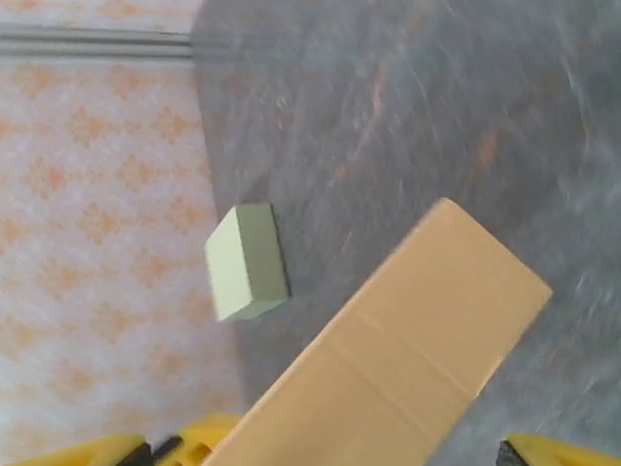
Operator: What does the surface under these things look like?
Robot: It's a dark grey, marbled surface with some rusty brown streaks.
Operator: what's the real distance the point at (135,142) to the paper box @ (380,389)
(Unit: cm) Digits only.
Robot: 77.1
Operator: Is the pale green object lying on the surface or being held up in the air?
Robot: Lying on the surface
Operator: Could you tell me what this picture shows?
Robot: A brown cardboard box is close to the camera near yellow gripper parts, with a small pale green block on a grey marbled surface and an orange-and-white patterned area alongside.
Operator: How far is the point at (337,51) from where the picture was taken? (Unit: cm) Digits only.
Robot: 42.5
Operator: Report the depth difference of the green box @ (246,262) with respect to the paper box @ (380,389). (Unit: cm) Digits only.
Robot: 42.2
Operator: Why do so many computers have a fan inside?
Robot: The fan moves air over the hot parts to keep them from overheating.
